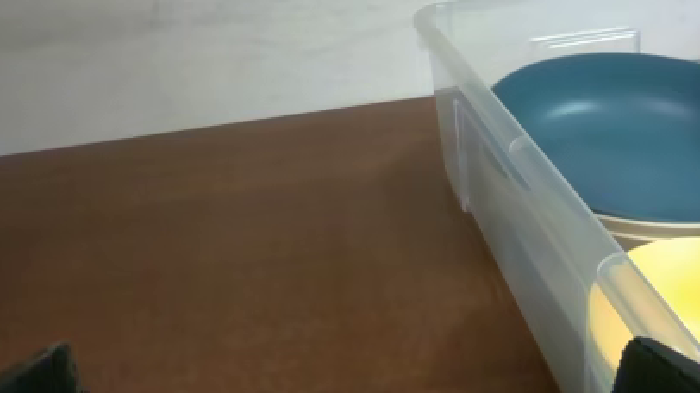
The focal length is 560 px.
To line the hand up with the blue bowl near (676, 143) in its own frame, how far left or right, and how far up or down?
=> right 23.6cm, down 8.7cm
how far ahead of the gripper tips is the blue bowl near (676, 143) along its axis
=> 30.5cm
